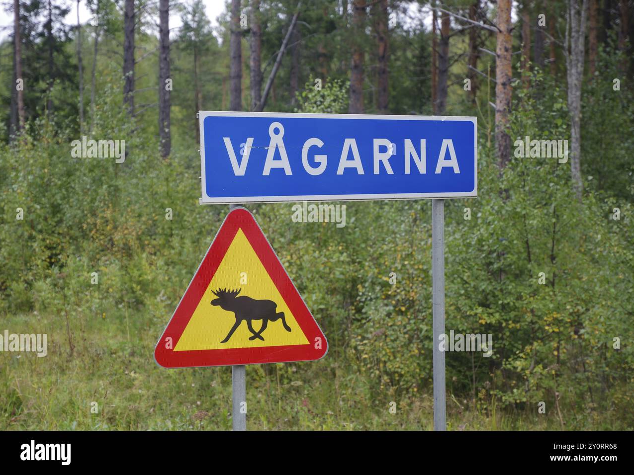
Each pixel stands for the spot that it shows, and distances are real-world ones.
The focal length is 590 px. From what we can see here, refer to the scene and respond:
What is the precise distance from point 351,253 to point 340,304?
0.75 m

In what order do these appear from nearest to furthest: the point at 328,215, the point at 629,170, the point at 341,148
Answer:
the point at 341,148, the point at 328,215, the point at 629,170

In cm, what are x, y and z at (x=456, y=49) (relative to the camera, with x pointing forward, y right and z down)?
(3763, 897, -1204)

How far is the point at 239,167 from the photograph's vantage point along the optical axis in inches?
108

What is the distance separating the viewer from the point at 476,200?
746 cm

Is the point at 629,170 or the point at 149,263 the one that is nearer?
the point at 149,263

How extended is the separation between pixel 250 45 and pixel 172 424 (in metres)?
13.9

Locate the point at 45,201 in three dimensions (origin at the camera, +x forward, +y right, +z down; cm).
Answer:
(1126, -521, -68)

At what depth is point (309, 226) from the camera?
27.4ft

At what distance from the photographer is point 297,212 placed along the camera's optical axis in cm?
802

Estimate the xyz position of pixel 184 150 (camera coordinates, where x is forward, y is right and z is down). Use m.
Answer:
(30.97, -7.00, -4.60)

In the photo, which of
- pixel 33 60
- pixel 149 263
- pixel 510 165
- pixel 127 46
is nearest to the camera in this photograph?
pixel 510 165

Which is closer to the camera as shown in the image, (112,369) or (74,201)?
(112,369)

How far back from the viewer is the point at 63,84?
29.5m

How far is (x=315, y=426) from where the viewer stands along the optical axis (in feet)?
17.3

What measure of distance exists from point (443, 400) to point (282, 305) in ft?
3.25

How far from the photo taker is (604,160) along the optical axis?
1553 centimetres

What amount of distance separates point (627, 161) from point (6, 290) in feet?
47.8

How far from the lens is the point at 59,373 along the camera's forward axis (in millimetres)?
6360

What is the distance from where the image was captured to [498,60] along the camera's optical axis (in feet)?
29.4

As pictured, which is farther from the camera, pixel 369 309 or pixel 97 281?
pixel 97 281

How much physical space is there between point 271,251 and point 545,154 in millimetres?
4712

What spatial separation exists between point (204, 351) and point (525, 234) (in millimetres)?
4747
